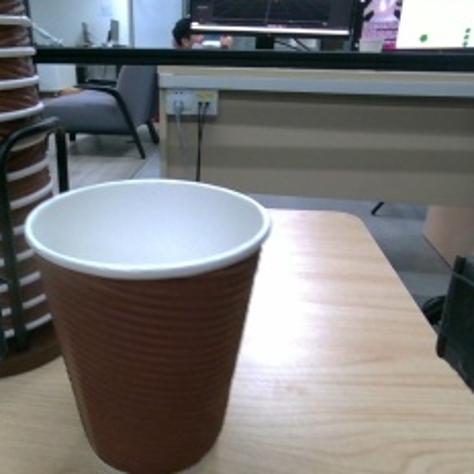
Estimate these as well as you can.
Prompt: need width of the single brown paper cup at x=150, y=327
No need to be exact.
Response: 70 mm

Prompt: Can you estimate how long the single brown paper cup at x=150, y=327 is? No need to be exact.
Response: 119 mm

